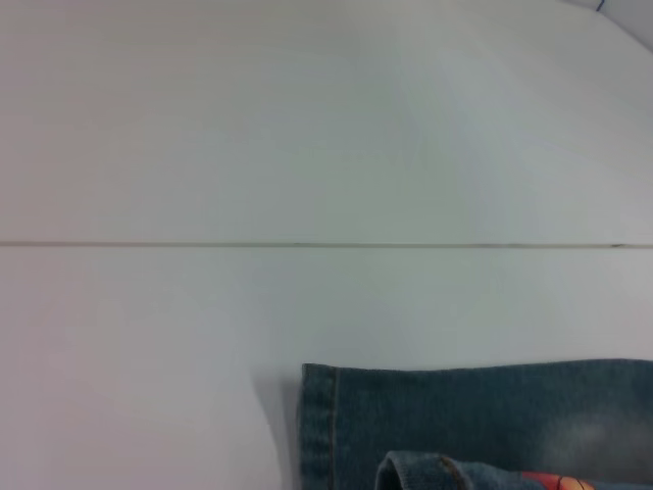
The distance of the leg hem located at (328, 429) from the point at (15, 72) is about 32cm.
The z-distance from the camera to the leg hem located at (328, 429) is 29cm.
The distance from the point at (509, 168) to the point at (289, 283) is 28cm.
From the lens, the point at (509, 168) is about 54cm away.
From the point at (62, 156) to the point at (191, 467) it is 21cm.
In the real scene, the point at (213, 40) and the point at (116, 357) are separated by 34cm, point to point.
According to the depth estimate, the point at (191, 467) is 26cm from the camera.
